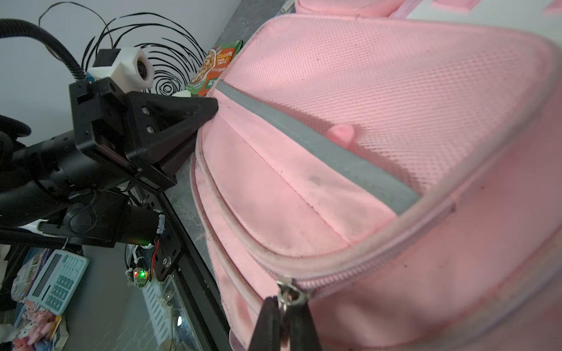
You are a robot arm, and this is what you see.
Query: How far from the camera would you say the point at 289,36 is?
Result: Roughly 18.7 cm from the viewpoint.
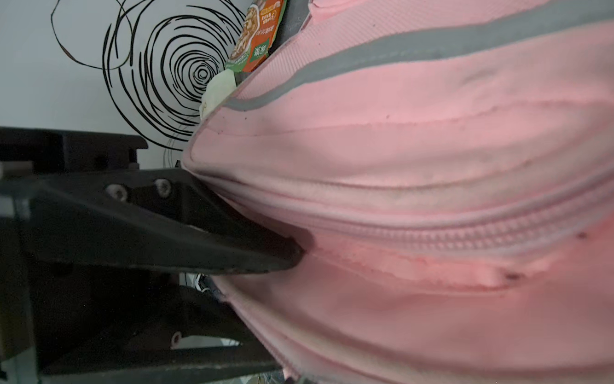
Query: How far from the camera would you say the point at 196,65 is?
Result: Roughly 66.8 cm from the viewpoint.
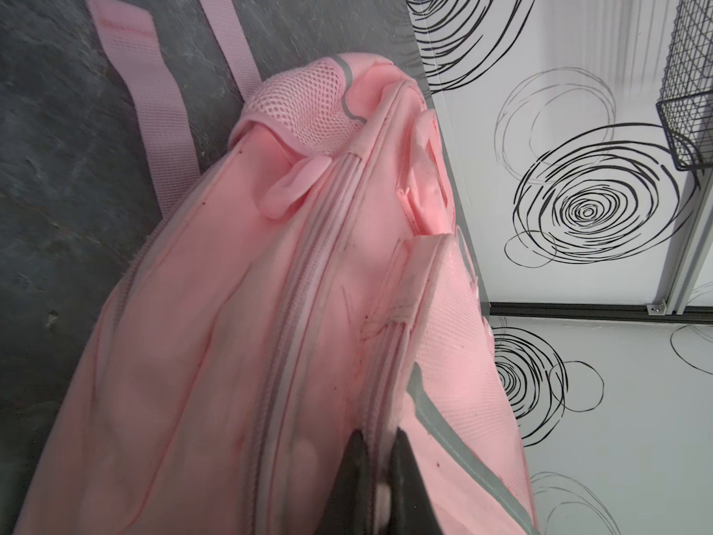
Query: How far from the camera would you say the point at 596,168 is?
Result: Roughly 53.4 cm from the viewpoint.
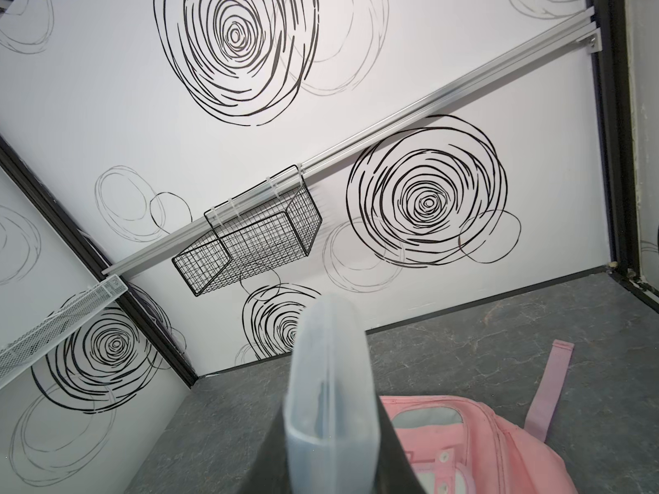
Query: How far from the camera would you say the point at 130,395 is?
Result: Roughly 78.8 cm from the viewpoint.
